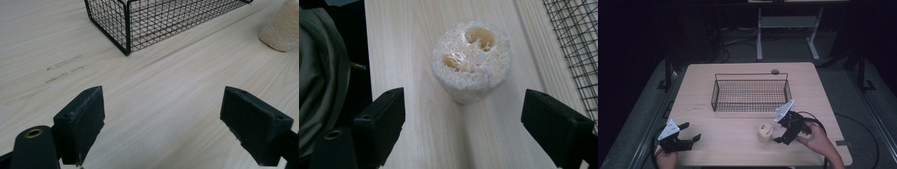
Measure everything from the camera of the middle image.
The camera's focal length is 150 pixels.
How much farther from the camera is the spot at x=558, y=96 than the cream loofah sponge near x=469, y=61?
(A) 7 centimetres
(B) 4 centimetres
(C) 14 centimetres
Answer:
(A) 7 centimetres
Find the depth of the spot at x=443, y=41.
(A) 12 centimetres
(B) 6 centimetres
(C) 8 centimetres
(D) 4 centimetres
Answer:
(A) 12 centimetres
Quick check: how far is the grey-green sleeve near x=321, y=78 from the cream loofah sponge near x=469, y=61?
(A) 229 centimetres
(B) 27 centimetres
(C) 55 centimetres
(D) 113 centimetres
Answer:
(B) 27 centimetres
Distance, the spot at x=457, y=45 to the spot at x=321, y=34?
(A) 57 centimetres
(B) 190 centimetres
(C) 31 centimetres
(D) 104 centimetres
Answer:
(C) 31 centimetres
What's the difference between how far the grey-green sleeve near x=321, y=78 is and how far the spot at x=403, y=22 is from the camera?
(A) 39 centimetres
(B) 9 centimetres
(C) 4 centimetres
(D) 19 centimetres
Answer:
(C) 4 centimetres
The spot at x=443, y=41 is how far from the spot at x=491, y=71?
(A) 8 centimetres
(B) 4 centimetres
Answer:
(B) 4 centimetres
Does the spot at x=491, y=71 lie farther from the camera than the spot at x=588, y=134?
(A) Yes
(B) No
Answer:
(A) Yes
